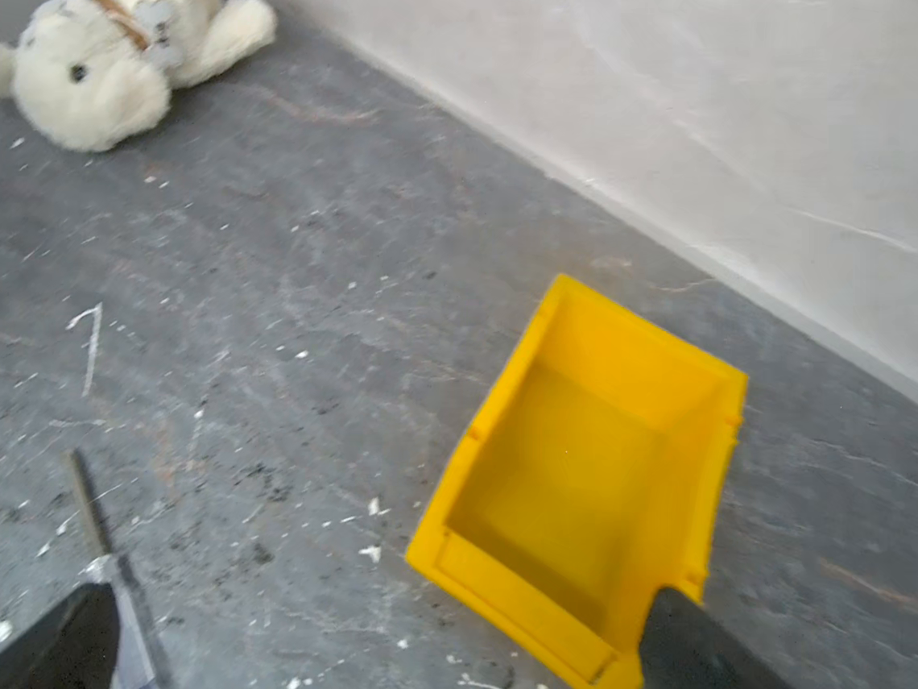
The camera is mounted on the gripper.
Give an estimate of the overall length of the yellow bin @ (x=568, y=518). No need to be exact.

close to 18 cm

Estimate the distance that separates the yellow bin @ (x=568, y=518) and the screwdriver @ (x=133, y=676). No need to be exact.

I get 25 cm.

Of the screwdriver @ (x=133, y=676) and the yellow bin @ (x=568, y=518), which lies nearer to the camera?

The screwdriver is nearer.

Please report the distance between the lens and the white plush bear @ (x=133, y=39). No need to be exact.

I'd estimate 44 cm.

